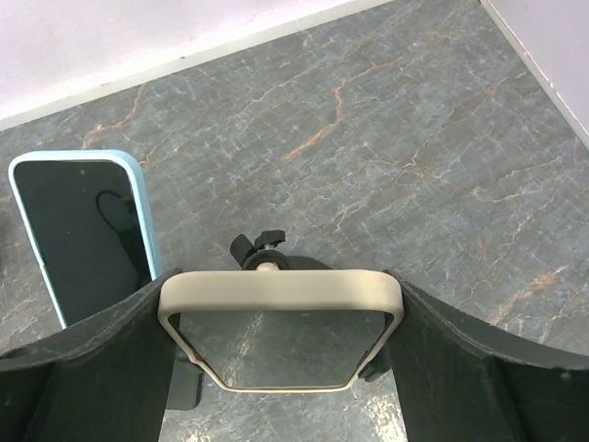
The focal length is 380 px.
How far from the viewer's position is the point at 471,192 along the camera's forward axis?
15.04 inches

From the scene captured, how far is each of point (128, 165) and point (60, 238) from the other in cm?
6.7

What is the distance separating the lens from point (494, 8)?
0.469 metres

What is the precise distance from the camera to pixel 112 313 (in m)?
0.100

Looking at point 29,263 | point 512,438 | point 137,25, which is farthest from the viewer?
point 137,25

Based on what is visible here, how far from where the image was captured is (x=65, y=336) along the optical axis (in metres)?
0.085

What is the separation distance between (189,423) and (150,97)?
1.184 ft

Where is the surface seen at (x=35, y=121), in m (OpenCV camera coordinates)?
(-0.317, -0.122, 0.458)

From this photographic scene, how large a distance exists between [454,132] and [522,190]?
0.294 feet

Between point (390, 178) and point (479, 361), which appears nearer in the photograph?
point (479, 361)

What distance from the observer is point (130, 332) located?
0.093 meters

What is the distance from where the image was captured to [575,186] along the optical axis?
0.376 m

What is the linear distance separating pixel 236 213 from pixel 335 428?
0.720 ft

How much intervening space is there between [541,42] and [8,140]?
2.076 feet

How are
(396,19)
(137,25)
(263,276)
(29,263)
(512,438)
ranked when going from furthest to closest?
1. (396,19)
2. (137,25)
3. (29,263)
4. (263,276)
5. (512,438)

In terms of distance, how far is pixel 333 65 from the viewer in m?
0.452

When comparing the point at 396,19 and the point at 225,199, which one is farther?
the point at 396,19

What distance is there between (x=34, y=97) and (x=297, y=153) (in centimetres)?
33.8

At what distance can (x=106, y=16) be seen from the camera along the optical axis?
0.409 meters

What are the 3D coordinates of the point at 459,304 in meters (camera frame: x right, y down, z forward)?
(0.149, 0.076, 0.345)

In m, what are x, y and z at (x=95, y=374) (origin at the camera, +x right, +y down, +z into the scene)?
(-0.041, 0.031, 0.076)

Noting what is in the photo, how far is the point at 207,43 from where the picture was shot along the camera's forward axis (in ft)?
1.562
